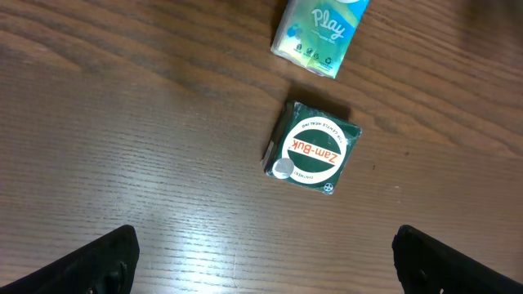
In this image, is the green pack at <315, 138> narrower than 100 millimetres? yes
